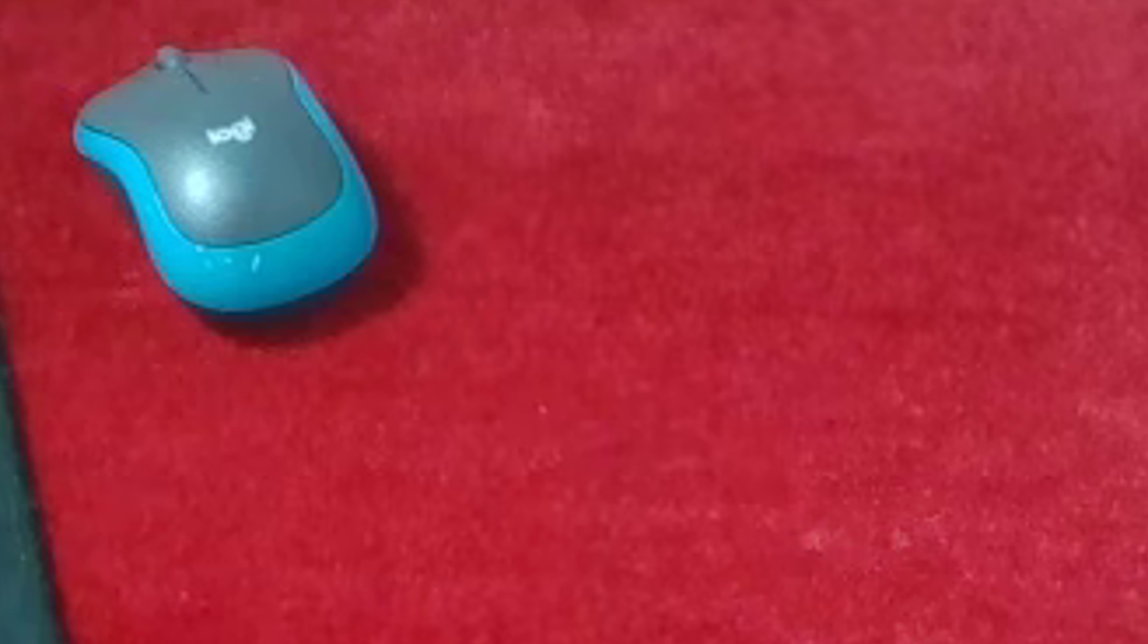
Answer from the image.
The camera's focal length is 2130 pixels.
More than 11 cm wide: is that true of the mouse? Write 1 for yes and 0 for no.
0
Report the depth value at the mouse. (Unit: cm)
45.2 cm
